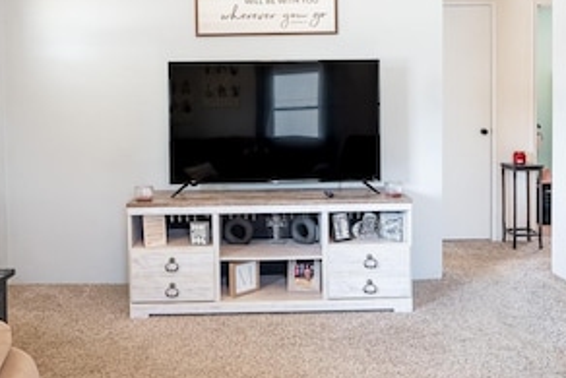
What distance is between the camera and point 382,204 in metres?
3.13

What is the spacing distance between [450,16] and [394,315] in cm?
261

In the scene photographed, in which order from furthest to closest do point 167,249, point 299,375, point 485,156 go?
point 485,156 > point 167,249 > point 299,375

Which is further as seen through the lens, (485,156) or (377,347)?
(485,156)

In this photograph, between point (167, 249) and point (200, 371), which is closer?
point (200, 371)

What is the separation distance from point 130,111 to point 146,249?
952 millimetres

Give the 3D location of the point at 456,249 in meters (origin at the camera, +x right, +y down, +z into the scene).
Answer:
(1.37, 0.45, 4.49)

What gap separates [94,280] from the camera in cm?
370

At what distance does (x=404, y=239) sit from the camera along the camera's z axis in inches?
126

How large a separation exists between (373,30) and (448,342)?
1.89 meters

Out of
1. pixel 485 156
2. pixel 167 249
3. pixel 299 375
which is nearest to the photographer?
pixel 299 375

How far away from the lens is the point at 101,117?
11.6ft

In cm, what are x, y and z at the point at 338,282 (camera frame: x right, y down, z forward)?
(31, 51, 320)

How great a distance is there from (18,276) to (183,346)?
5.08ft

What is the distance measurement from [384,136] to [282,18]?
102 cm

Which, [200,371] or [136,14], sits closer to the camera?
[200,371]

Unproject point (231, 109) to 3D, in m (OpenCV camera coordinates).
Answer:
(-0.31, -0.48, 3.25)

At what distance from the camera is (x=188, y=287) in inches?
124

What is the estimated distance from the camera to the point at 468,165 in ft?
15.3

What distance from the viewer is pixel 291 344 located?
111 inches

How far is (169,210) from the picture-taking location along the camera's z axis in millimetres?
3054

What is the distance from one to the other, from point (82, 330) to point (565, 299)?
2750 millimetres

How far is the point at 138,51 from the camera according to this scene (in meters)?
3.47
